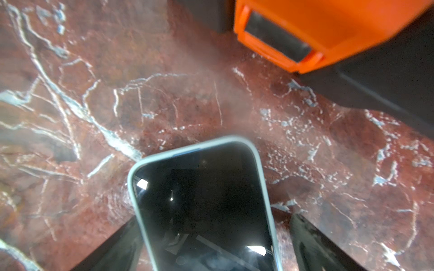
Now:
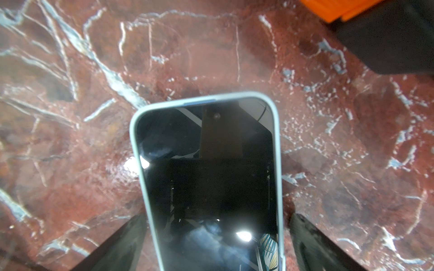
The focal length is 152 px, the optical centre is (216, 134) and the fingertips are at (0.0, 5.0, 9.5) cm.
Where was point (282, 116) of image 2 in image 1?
[265, 150]
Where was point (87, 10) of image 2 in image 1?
[84, 83]
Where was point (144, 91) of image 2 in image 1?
[139, 144]
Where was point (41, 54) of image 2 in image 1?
[48, 124]
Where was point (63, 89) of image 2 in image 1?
[68, 152]
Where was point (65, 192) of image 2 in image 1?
[73, 243]
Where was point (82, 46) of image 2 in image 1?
[82, 113]
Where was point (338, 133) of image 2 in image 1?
[320, 158]
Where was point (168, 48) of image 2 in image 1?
[156, 105]
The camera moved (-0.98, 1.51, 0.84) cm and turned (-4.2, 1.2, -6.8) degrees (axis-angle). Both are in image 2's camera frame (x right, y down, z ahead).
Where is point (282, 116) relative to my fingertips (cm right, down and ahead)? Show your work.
Match in image 1: (265, 150)
Lens distortion: small
Without the rotation = (265, 150) rotated by (4.2, -1.2, 6.8) degrees = (260, 144)
Disparity in y = 144 - 116 = 28 px
Pixels from centre = 144 - 134 = 10 px
Depth = (focal length * move down - pixels from centre * move ahead) / disparity = (152 * 1.51 - 10 * 0.84) / 28 = (229.52 - 8.4) / 28 = 221.12 / 28 = 7.9 cm
Right of the camera = (x - centre x) * depth / focal length = (282 - 216) * 7.9 / 152 = 3.4 cm
Down from the camera = (y - centre y) * depth / focal length = (116 - 134) * 7.9 / 152 = -0.9 cm
Offset = (right, down, depth) - fingertips = (3.4, -0.9, 7.9) - (0.0, 5.0, 9.5) = (3.4, -5.9, -1.6) cm
Between the fingers? no
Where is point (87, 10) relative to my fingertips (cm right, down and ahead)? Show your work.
Match in image 1: (84, 83)
Lens distortion: small, but non-square pixels can throw off triangulation
Estimated depth: about 7.7 cm
Right of the camera: about -6.5 cm
Down from the camera: about -5.9 cm
Offset = (right, down, depth) - fingertips = (-6.5, -5.9, 7.7) - (0.0, 5.0, 9.5) = (-6.5, -10.9, -1.8) cm
Between the fingers? no
